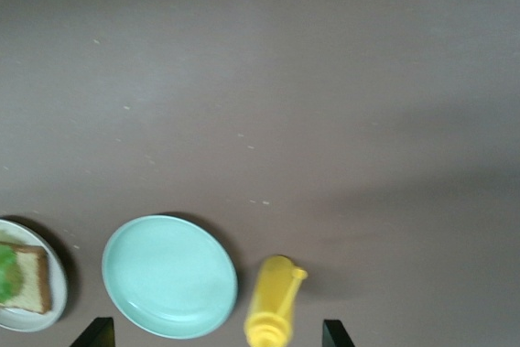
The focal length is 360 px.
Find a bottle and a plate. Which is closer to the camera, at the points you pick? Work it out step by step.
Bottle: at (268, 320), depth ≈ 35.8 cm
Plate: at (168, 275), depth ≈ 52.8 cm
Depths: 35.8 < 52.8
Closer: bottle
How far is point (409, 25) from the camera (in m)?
0.39
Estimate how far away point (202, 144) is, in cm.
46.7
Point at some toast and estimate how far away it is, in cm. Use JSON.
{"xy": [33, 298], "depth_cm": 56.3}
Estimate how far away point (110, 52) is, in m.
0.45
